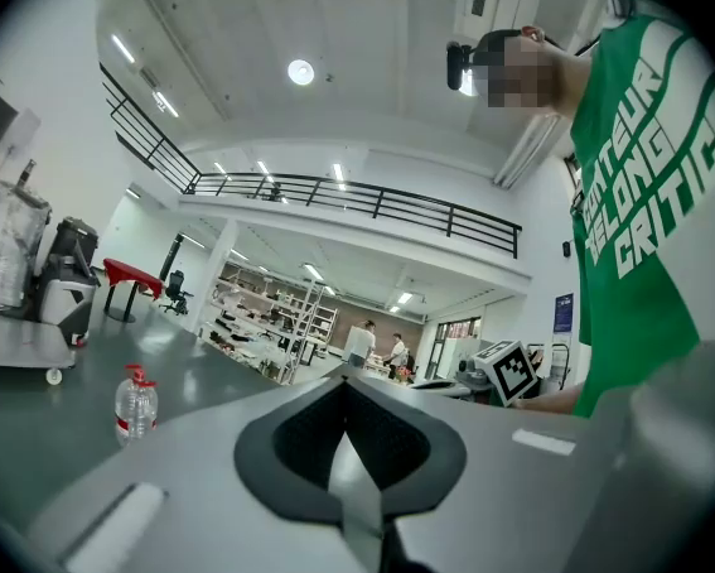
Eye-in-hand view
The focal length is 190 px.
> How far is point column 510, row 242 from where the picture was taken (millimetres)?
2884 mm
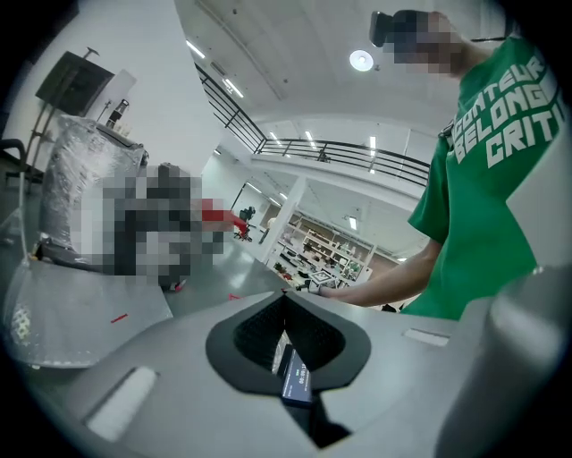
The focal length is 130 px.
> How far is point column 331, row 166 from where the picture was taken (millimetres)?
2805 mm
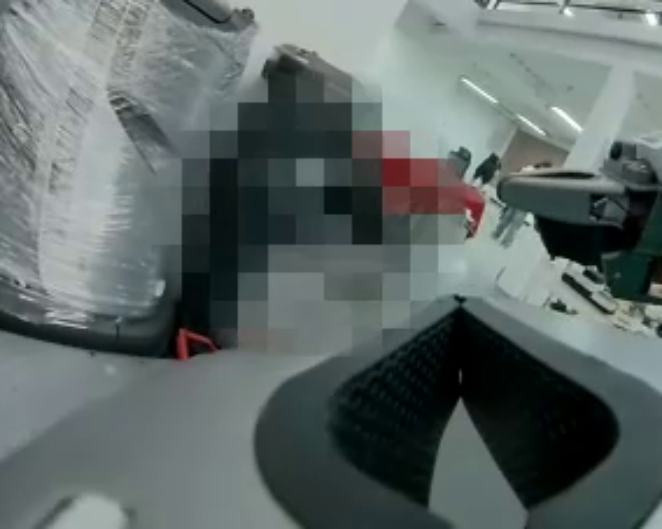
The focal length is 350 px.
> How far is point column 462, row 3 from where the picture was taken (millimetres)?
3398 mm
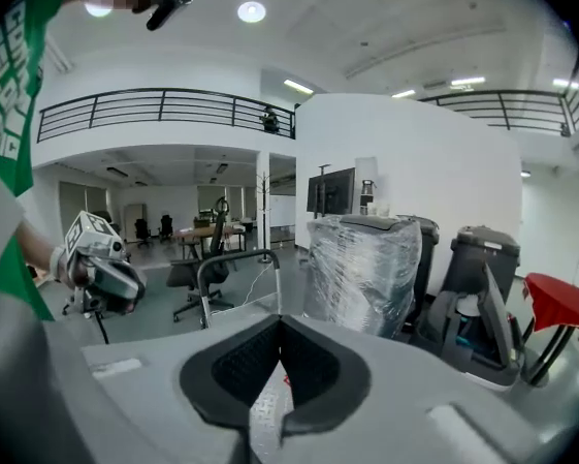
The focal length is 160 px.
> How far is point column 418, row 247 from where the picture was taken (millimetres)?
754 mm
